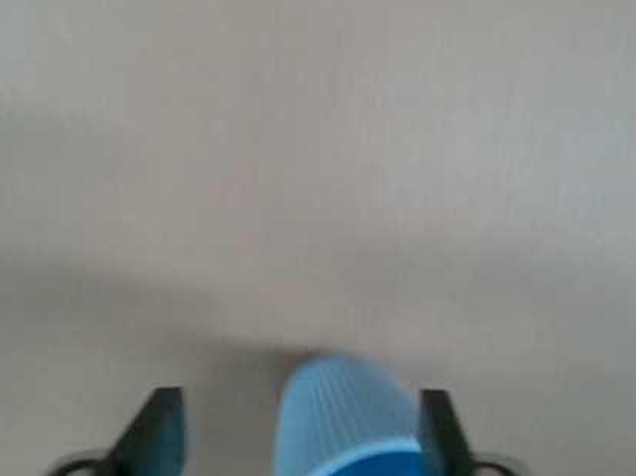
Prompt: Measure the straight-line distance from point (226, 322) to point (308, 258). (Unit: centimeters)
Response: Approximately 4.7 centimeters

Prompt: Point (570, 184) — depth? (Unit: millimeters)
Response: Approximately 287 millimeters

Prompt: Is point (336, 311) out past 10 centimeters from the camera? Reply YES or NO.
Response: YES

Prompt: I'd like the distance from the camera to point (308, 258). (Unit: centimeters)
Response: Approximately 27.8 centimeters

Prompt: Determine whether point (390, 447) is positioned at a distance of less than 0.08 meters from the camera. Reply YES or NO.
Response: NO

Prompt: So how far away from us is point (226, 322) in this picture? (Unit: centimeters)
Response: Approximately 27.8 centimeters

